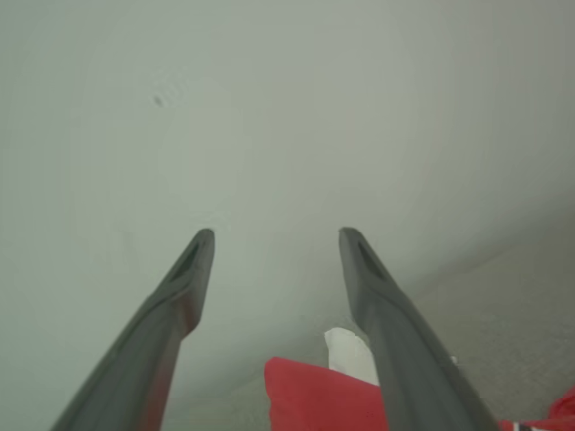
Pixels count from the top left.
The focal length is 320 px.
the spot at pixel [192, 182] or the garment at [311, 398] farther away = The spot at pixel [192, 182]
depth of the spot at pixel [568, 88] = 46cm
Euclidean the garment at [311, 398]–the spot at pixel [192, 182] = 24cm
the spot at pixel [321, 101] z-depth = 36cm
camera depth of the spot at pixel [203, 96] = 32cm
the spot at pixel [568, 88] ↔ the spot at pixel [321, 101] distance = 38cm
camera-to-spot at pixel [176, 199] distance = 34cm
